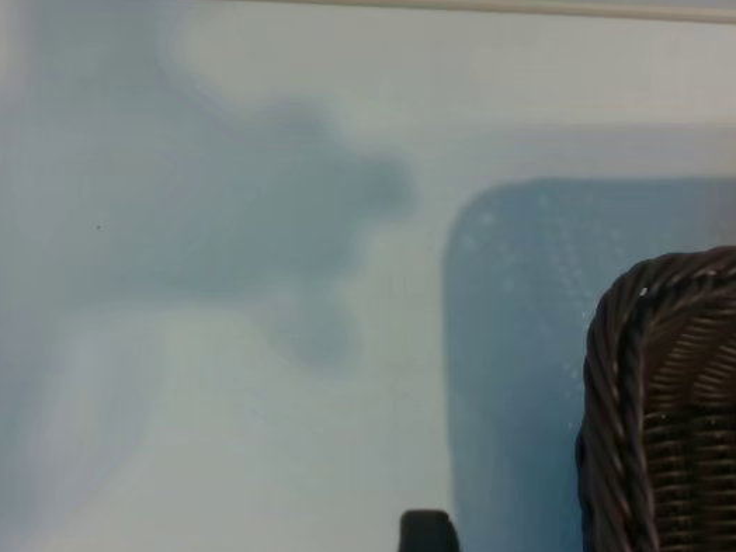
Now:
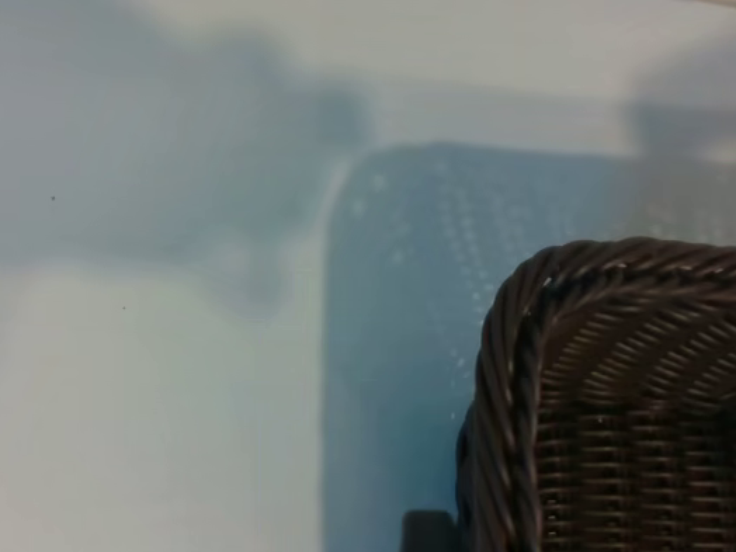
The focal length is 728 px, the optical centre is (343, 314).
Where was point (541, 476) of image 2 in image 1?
[657, 472]
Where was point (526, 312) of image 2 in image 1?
[625, 319]
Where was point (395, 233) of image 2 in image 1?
[502, 263]
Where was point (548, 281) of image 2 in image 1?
[644, 291]
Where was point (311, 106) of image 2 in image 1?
[420, 160]
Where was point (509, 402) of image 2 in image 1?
[616, 398]
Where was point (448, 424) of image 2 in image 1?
[565, 430]
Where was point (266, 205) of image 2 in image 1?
[388, 248]
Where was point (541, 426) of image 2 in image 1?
[655, 426]
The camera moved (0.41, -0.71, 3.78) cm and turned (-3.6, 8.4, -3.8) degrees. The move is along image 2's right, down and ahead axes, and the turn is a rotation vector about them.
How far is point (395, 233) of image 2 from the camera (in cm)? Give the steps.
Match in image 1: (502, 263)
Lens distortion: small
Without the rotation = (502, 263) rotated by (3.6, -8.4, 3.8) degrees = (398, 225)
Shift in y = 225 - 233 = -8 px, too small to triangulate
Depth by eye ≈ 25.0 cm
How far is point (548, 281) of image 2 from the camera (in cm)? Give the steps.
Match in image 1: (644, 291)
Lens distortion: small
Without the rotation = (644, 291) rotated by (3.6, -8.4, 3.8) degrees = (528, 263)
Shift in x = 528 - 548 = -20 px
Pixels from centre = 528 - 343 = 185 px
Depth = (focal length · move right - pixels from centre · move ahead) / shift = (728 · 0.41 - 185 · 3.78) / (-20) = (298.48 - 699.3) / (-20) = -400.82 / (-20) = 20.0 cm
